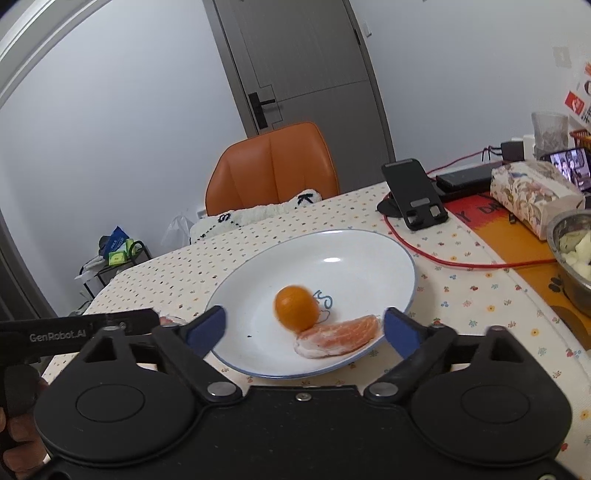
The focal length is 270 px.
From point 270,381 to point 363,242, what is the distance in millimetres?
173

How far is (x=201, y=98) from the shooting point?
145.2cm

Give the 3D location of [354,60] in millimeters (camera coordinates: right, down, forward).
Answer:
(316, -1148, 1431)

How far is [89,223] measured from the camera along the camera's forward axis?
5.505ft

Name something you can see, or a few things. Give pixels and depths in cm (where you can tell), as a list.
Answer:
- small orange fruit (296, 307): 22.5 cm
- red cable (447, 263)
- white plate (369, 255): 28.6 cm
- metal bowl (571, 255)
- peeled pomelo segment (338, 338): 19.6 cm
- phone stand (416, 192): 36.5 cm

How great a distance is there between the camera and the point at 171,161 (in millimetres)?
1596

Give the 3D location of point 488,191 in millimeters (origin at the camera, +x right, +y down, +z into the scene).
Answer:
(308, -88, 380)

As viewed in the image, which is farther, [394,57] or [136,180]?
[136,180]

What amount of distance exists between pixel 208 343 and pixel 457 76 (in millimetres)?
1118

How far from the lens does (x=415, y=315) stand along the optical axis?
224mm

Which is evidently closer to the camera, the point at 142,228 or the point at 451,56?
the point at 451,56

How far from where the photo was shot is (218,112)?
4.947ft

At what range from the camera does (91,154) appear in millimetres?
1468

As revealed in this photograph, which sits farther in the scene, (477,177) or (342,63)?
(342,63)

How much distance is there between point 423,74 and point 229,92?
1113 mm

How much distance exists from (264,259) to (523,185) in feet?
1.114

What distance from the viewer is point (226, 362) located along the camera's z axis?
0.617 ft

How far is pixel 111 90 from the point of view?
1.308 metres
